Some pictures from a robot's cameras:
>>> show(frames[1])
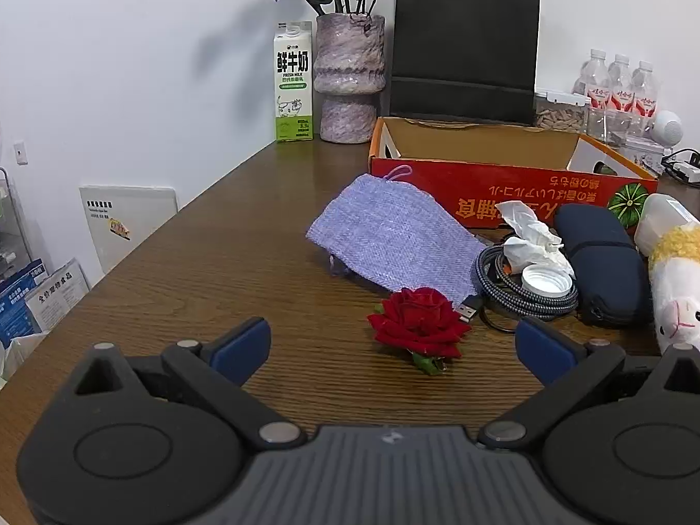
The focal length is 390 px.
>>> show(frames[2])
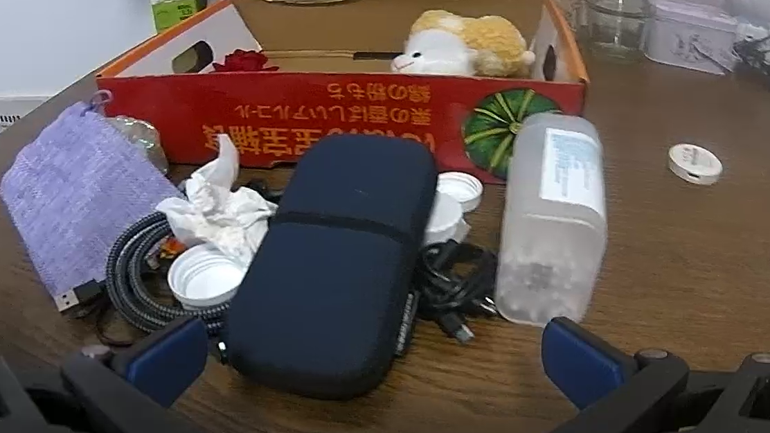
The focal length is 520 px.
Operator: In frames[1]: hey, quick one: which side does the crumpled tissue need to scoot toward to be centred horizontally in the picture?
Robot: left
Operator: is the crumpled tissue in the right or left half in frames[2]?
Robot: left
